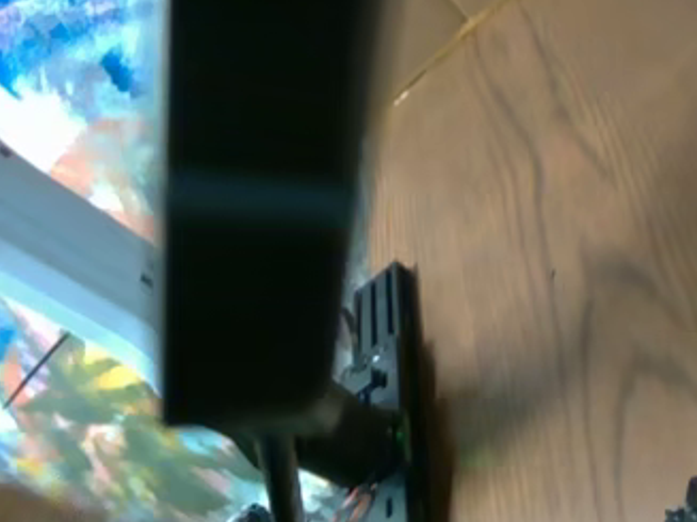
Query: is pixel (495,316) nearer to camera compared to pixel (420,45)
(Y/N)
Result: Y.
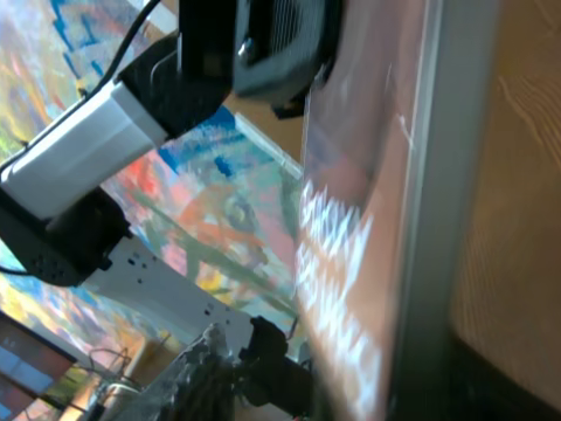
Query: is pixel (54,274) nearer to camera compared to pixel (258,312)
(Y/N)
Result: Y.
